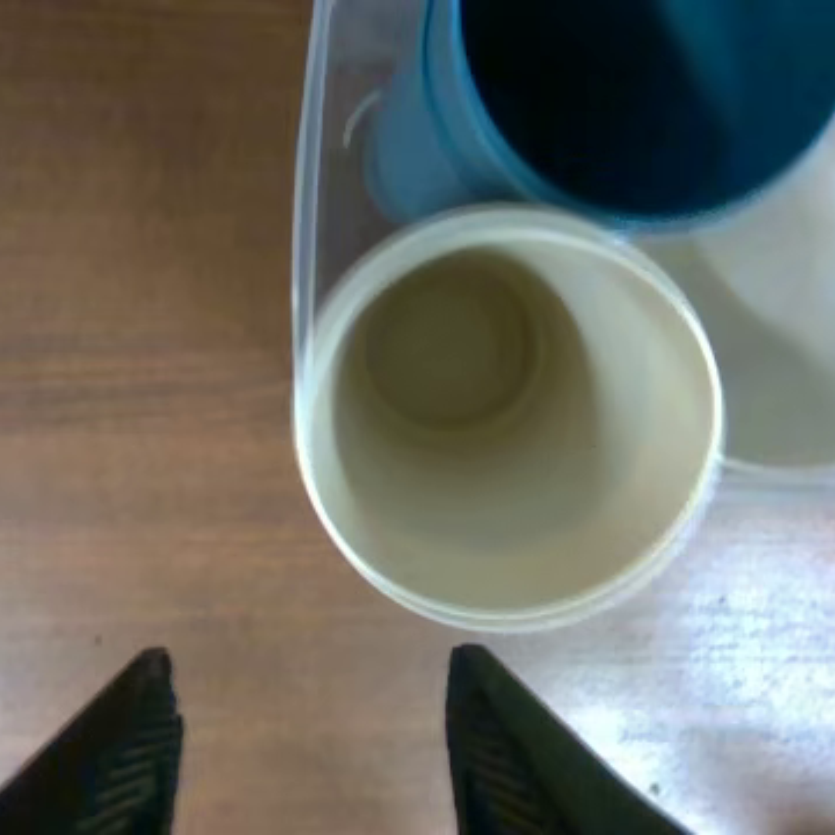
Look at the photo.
- Move the jaws to point at the blue cup: how far each way in inches? Positive means right and up.
= (+4.0, +2.5)
- What's the remaining forward stroke to the blue cup in inches?
= 5.3
